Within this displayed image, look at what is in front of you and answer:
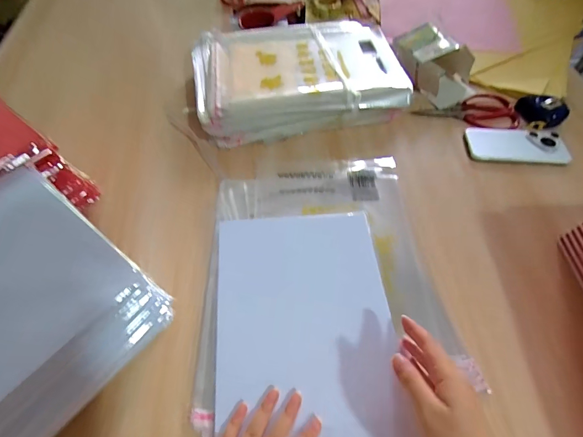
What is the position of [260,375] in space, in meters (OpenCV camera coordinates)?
(-0.034, 0.175, 0.394)

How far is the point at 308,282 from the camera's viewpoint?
0.459m

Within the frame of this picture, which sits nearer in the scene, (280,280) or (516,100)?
(280,280)

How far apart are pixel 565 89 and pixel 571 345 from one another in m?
0.538

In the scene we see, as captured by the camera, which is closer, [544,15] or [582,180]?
[582,180]

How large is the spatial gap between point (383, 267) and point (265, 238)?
16.7 cm

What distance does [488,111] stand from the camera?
2.167 ft

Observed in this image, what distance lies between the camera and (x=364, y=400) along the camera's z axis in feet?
1.252

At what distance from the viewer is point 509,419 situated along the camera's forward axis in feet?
1.230

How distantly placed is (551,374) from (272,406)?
0.314m

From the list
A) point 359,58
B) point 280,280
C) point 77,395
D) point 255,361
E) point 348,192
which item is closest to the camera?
point 77,395

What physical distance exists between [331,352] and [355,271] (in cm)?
11.1

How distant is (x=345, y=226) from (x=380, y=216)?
0.057 metres

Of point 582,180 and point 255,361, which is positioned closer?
point 255,361

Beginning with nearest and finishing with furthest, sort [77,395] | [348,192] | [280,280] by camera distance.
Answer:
[77,395] → [280,280] → [348,192]

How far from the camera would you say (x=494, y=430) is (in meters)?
0.371

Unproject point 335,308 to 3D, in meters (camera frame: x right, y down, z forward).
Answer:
(0.055, 0.111, 0.437)

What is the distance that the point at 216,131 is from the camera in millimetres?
580

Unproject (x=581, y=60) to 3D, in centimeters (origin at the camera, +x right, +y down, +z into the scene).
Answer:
(168.6, -91.8, 205.6)

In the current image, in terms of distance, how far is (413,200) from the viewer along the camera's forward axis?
21.09 inches

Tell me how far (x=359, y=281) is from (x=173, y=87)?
1.776ft

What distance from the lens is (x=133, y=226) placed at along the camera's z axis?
0.514 metres

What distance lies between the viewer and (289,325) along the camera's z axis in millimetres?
427
